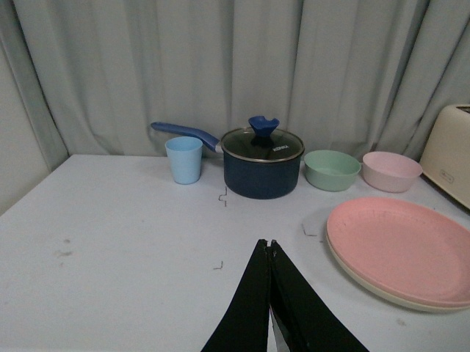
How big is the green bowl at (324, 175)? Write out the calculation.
Real size ≈ 11.5 cm
Edges: (305, 170), (359, 170)
Apparent size = 359 - 305 = 54 px
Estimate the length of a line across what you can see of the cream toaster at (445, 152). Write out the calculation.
Real size ≈ 17.5 cm
Edges: (445, 108), (445, 191)
Apparent size = 191 - 108 = 83 px
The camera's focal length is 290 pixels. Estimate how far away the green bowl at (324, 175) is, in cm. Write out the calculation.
Distance from the camera = focal length · real size / apparent size = 290 · 11.5 / 54 = 61.8 cm
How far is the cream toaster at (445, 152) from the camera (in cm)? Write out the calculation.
Distance from the camera = focal length · real size / apparent size = 290 · 17.5 / 83 = 61.1 cm
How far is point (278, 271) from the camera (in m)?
0.081
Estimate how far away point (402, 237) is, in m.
0.480
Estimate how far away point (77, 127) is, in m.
0.676
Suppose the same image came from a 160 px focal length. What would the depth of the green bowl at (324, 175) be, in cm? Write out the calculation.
Distance from the camera = focal length · real size / apparent size = 160 · 11.5 / 54 = 34.1 cm
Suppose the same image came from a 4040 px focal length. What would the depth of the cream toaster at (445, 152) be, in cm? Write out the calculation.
Distance from the camera = focal length · real size / apparent size = 4040 · 17.5 / 83 = 851.8 cm
